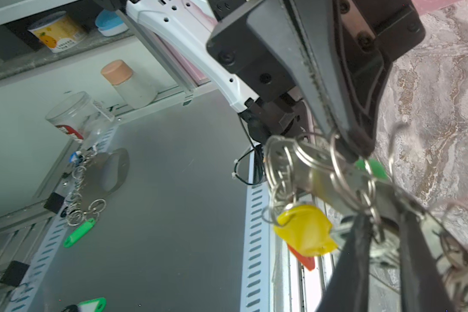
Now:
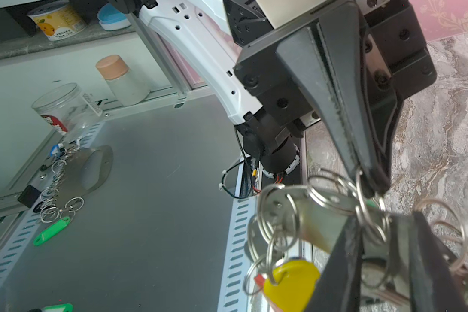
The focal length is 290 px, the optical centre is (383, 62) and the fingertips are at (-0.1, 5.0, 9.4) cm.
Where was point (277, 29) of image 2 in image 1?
[249, 0]
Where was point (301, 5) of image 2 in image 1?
out of view
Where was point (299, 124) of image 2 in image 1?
[288, 99]
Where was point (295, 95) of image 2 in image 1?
[277, 68]
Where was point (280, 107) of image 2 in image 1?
[264, 83]
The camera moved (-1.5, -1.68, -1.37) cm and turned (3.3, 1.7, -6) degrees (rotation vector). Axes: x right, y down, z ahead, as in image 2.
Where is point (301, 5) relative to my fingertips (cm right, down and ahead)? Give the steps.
In image 1: out of view, so can't triangulate
Depth by eye ≈ 16.2 cm
Right of the camera ≈ -4.6 cm
Down from the camera ≈ -3.0 cm
From the fingertips = (right, down, depth) - fingertips = (-4.6, -3.0, 16.2) - (-0.1, 5.0, 9.4) = (-4.5, -8.0, 6.8) cm
Is that point where the fingertips would close? no
